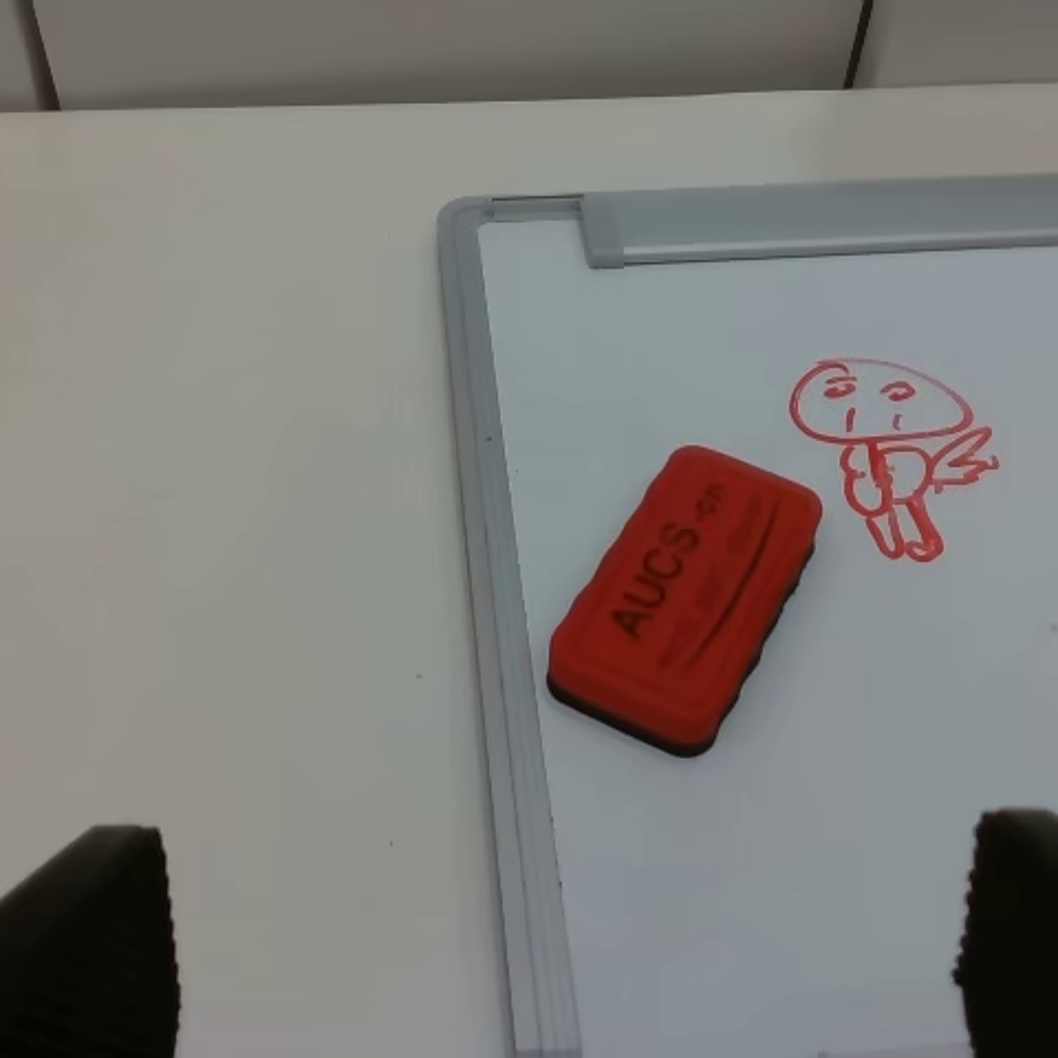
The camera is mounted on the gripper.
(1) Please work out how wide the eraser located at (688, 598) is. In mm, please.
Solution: approximately 58 millimetres
